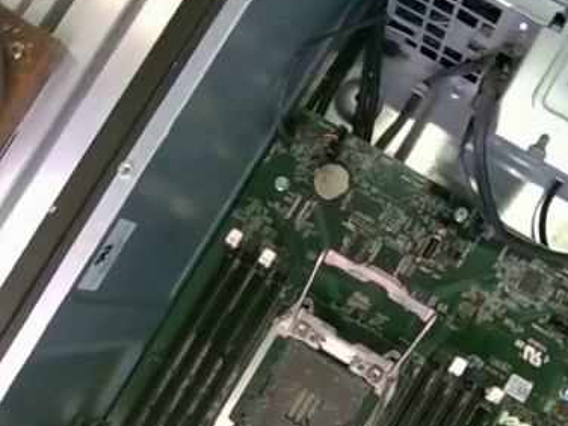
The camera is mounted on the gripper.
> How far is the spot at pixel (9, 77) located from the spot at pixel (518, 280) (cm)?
31.7 centimeters
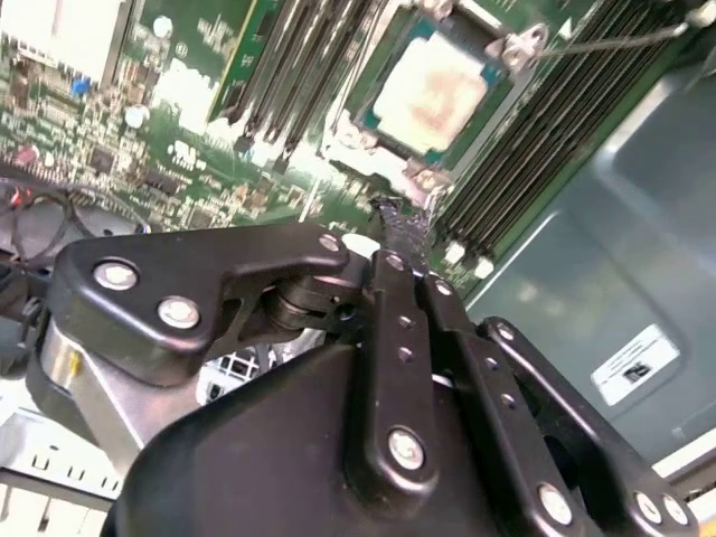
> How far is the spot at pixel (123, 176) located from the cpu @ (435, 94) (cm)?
16.9 centimeters
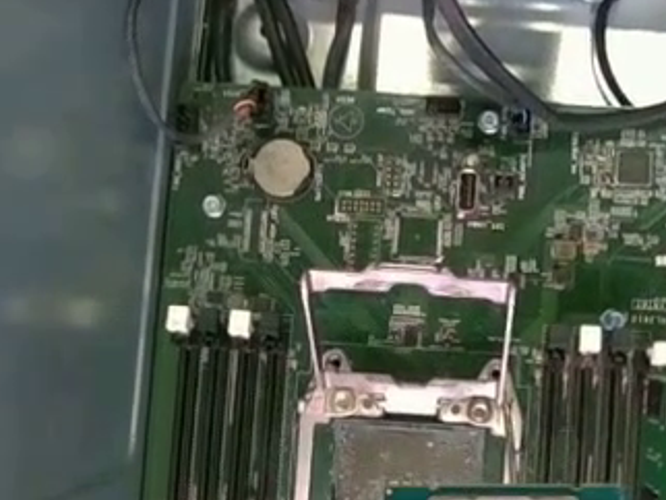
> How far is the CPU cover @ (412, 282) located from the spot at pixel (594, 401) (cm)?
7.3 centimeters
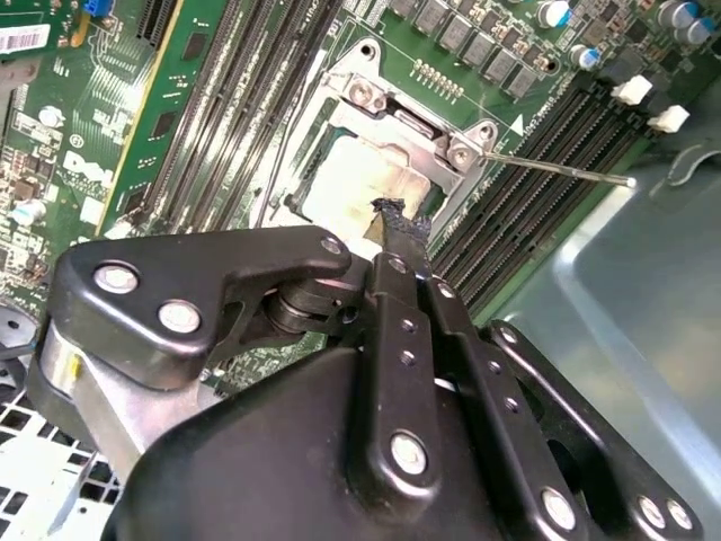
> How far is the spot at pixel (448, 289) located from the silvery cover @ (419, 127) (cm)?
7.2 centimeters
